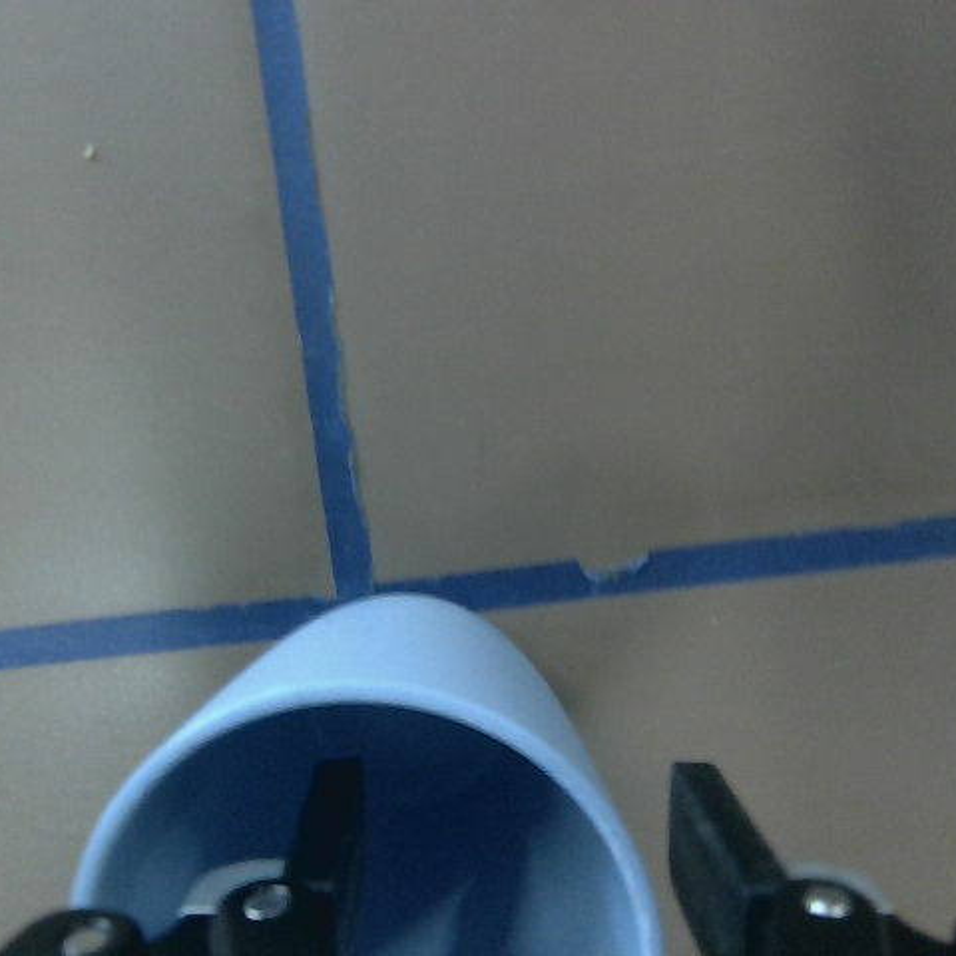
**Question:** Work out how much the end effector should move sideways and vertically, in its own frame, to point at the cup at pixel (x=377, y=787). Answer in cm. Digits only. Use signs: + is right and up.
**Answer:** [-2.9, -2.5]

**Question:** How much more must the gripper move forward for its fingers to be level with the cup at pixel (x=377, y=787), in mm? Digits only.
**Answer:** 63

